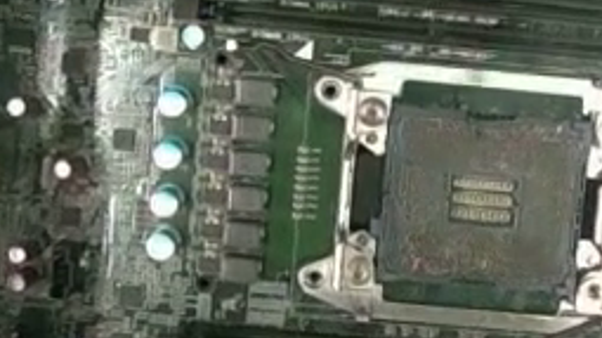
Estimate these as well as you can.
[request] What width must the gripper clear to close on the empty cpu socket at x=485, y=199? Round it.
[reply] 6 cm
